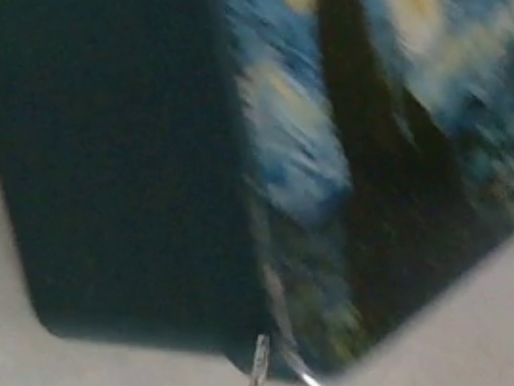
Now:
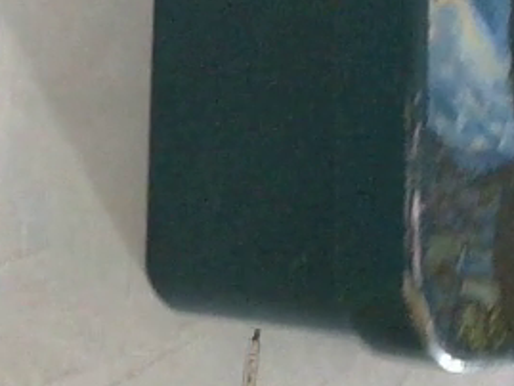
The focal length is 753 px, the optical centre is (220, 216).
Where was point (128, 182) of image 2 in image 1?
out of view
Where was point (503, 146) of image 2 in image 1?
moved
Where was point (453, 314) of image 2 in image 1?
moved
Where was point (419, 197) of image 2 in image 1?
moved
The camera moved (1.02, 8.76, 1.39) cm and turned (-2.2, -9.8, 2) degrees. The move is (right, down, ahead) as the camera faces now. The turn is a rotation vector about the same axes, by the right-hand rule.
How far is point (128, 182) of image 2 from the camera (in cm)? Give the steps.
Same point in image 1: out of view, so can't triangulate
Estimated depth ≈ 16.1 cm
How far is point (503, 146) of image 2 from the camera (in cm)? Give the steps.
Same point in image 1: it moved, so can't triangulate
Estimated depth ≈ 11.5 cm
